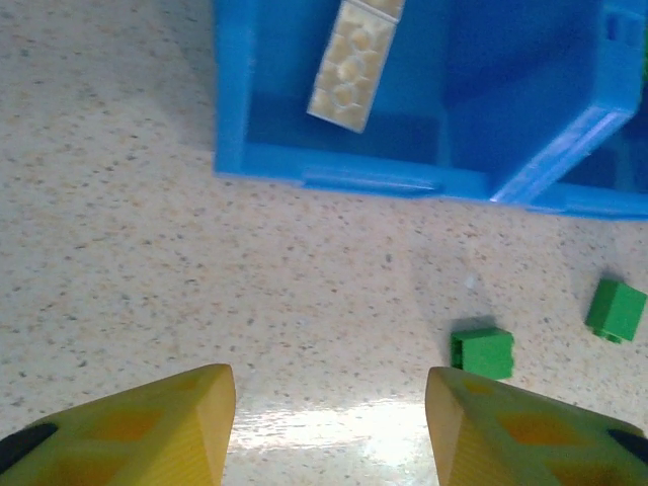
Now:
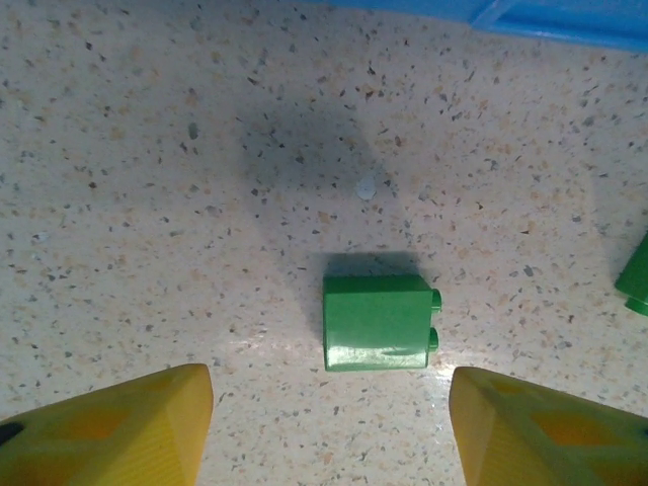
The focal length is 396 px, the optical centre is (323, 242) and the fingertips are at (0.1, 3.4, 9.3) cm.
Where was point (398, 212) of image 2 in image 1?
[485, 294]
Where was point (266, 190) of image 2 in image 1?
[423, 287]
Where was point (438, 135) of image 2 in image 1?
[501, 253]
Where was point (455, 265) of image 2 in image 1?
[512, 320]
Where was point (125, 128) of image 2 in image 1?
[354, 258]
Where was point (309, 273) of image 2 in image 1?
[443, 331]
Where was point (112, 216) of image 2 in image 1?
[343, 307]
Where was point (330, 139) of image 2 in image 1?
[452, 258]
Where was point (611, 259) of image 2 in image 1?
[581, 310]
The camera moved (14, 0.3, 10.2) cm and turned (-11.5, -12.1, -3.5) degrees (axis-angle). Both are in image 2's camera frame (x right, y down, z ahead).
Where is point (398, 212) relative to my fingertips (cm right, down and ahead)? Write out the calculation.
In image 1: (485, 294)
Lens distortion: small
Without the rotation = (485, 294) rotated by (11.5, 12.1, 3.5) degrees = (590, 229)
Shift in x = 590 - 398 = 192 px
Pixels from centre = 590 - 323 = 267 px
Depth = (focal length × move right - pixels from centre × move ahead) / shift = (396 × 14 - 267 × 10.2) / 192 = (5544 - 2723.4) / 192 = 2820.6 / 192 = 14.7 cm
Right of the camera = (x - centre x) × depth / focal length = (398 - 323) × 14.7 / 396 = 2.8 cm
Down from the camera = (y - centre y) × depth / focal length = (212 - 242) × 14.7 / 396 = -1.1 cm
Offset = (right, down, depth) - fingertips = (2.8, -1.1, 14.7) - (0.1, 3.4, 9.3) = (2.7, -4.5, 5.4) cm
Between the fingers? no
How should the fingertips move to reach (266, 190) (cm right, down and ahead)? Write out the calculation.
In image 1: (423, 287)
Lens distortion: small
Without the rotation = (423, 287) rotated by (11.5, 12.1, 3.5) degrees = (517, 217)
Shift in x = 517 - 266 = 251 px
Pixels from centre = 517 - 323 = 194 px
Depth = (focal length × move right - pixels from centre × move ahead) / shift = (396 × 14 - 194 × 10.2) / 251 = (5544 - 1978.8) / 251 = 3565.2 / 251 = 14.2 cm
Right of the camera = (x - centre x) × depth / focal length = (266 - 323) × 14.2 / 396 = -2.0 cm
Down from the camera = (y - centre y) × depth / focal length = (190 - 242) × 14.2 / 396 = -1.9 cm
Offset = (right, down, depth) - fingertips = (-2.0, -1.9, 14.2) - (0.1, 3.4, 9.3) = (-2.1, -5.3, 4.9) cm
Between the fingers? no
